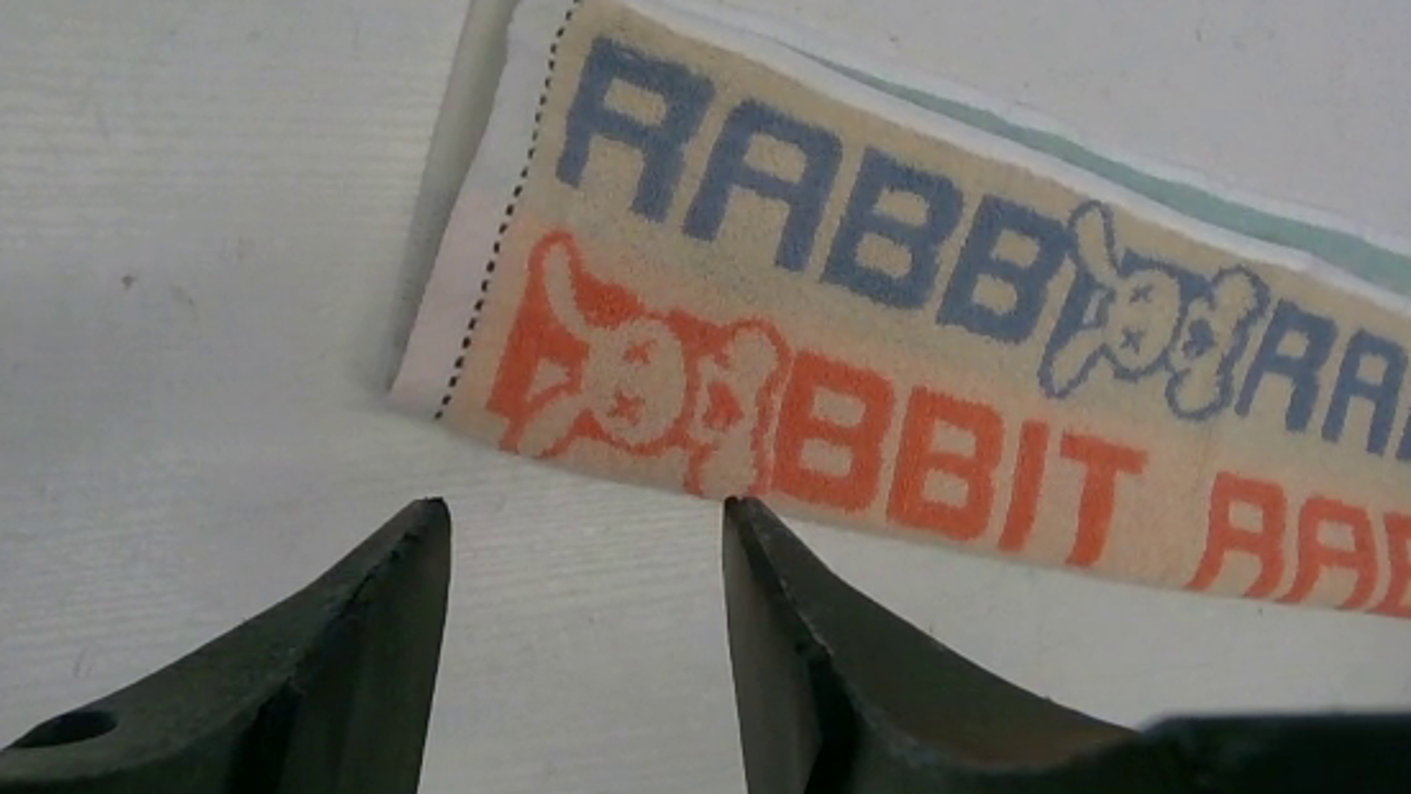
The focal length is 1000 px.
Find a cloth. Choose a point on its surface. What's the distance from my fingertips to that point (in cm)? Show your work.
Where the fingertips would meet: at (588, 509), depth ≈ 14.8 cm
Cloth: at (743, 259), depth ≈ 27.7 cm
Ahead = object depth - fingertip depth = 27.7 - 14.8 = 12.9 cm
Right of the fingertips ≈ 3.6 cm
Down from the fingertips ≈ -4.8 cm
Straight-line distance = sqrt(ahead^2 + right^2 + down^2) = sqrt(12.9^2 + 3.6^2 + (-4.8)^2) = 14.2 cm
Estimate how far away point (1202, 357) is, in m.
0.332
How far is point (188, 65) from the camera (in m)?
0.231
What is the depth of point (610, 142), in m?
0.263
